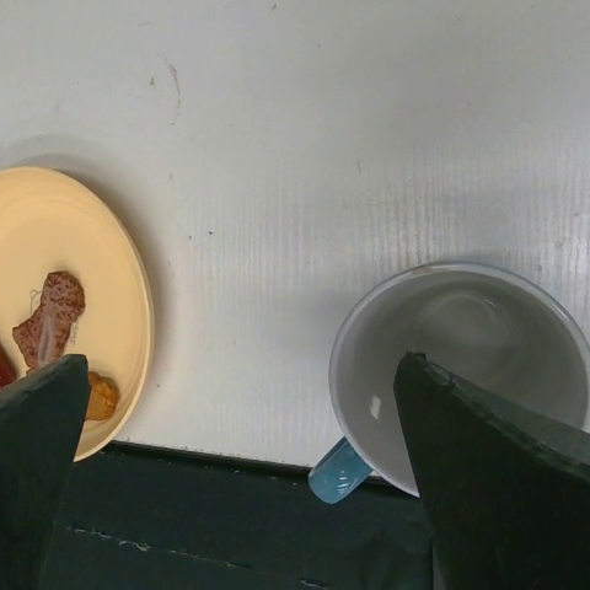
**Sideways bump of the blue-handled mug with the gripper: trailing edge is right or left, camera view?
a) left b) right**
a

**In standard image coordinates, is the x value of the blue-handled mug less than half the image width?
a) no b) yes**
a

